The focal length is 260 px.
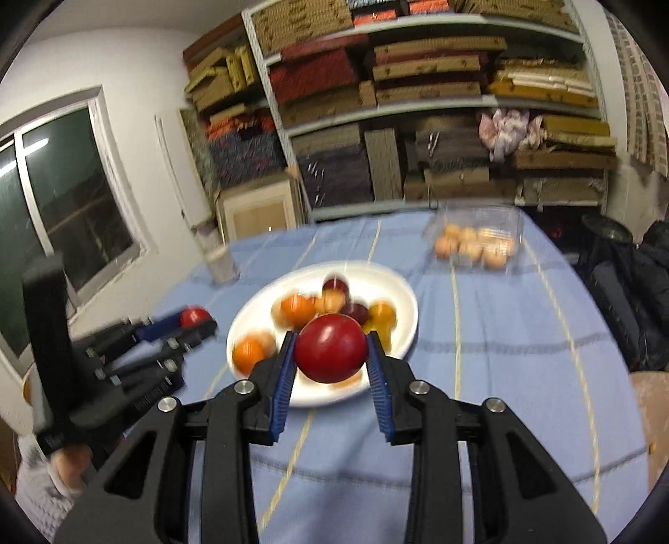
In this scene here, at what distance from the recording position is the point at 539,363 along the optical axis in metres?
0.206

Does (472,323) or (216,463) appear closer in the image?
(216,463)

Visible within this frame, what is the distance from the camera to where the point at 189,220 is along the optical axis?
1.471 meters

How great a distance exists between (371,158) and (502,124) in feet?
2.401

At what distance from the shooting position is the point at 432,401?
6.7cm

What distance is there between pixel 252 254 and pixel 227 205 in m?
1.072

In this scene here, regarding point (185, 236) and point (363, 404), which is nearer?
point (363, 404)

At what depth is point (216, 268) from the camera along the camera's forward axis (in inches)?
21.30

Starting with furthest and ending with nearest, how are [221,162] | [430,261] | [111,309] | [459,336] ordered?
[221,162] → [111,309] → [430,261] → [459,336]

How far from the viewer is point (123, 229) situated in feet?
3.724

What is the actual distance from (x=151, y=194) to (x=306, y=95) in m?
1.047

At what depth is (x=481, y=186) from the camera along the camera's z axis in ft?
3.575

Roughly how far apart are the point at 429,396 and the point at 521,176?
4.594 ft

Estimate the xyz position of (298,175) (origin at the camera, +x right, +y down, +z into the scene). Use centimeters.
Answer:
(-18.0, -55.9, 136.7)

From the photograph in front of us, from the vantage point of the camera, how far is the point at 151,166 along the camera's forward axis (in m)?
1.176

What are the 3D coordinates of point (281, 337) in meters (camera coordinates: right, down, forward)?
(-0.071, 0.089, 0.361)

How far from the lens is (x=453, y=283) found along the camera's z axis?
370 millimetres
